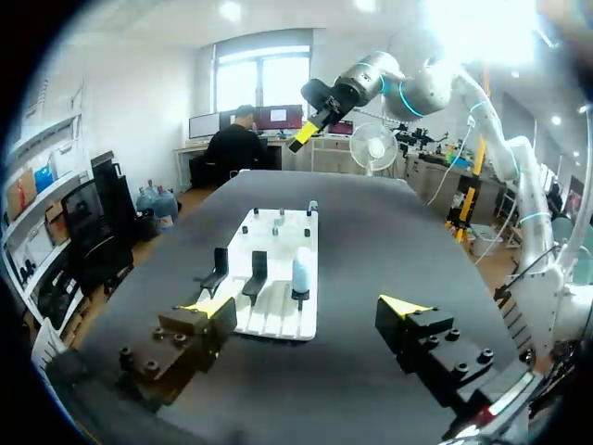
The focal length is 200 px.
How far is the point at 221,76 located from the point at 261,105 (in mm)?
942

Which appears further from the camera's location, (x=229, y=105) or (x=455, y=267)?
(x=229, y=105)

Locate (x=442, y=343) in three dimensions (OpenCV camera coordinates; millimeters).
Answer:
(54, 46, 52)

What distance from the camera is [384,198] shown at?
0.542m

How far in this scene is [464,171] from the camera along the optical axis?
124.5 centimetres

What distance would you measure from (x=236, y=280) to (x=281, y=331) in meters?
0.104

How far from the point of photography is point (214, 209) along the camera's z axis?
465 millimetres

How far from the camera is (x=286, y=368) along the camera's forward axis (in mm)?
161

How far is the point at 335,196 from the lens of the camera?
1.793 feet

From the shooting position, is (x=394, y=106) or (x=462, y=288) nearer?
(x=462, y=288)

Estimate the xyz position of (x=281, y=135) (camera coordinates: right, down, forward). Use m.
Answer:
(-0.283, -1.080, 2.133)

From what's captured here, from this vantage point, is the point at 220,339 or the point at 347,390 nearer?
the point at 220,339

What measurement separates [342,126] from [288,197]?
2117 mm

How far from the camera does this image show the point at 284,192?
1.843 ft

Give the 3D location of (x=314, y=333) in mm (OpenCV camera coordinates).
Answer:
(11, 118, 194)

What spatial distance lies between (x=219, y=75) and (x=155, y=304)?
11.392ft

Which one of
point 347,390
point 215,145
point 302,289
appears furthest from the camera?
point 215,145

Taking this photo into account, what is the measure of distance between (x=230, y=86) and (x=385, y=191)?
308.6cm

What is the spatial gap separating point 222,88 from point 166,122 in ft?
3.568

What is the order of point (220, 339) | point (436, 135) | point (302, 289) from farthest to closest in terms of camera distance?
point (436, 135) > point (302, 289) > point (220, 339)

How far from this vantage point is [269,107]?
83.84 inches

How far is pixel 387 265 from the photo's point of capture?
0.976 feet

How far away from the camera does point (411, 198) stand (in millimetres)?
559
